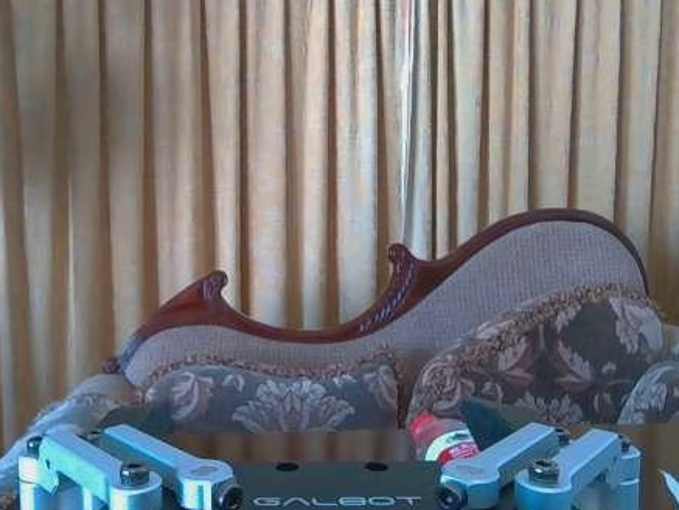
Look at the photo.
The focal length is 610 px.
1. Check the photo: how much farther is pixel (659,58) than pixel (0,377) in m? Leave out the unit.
0.36
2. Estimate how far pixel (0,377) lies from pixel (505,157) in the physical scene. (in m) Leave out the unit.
2.18
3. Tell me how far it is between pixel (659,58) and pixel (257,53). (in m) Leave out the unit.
1.64
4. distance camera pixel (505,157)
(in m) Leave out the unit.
2.55
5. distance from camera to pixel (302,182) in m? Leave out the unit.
2.39
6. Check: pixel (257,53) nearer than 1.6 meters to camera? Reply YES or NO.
NO
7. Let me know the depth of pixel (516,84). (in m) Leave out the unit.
2.54
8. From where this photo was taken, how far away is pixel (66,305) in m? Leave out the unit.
2.32
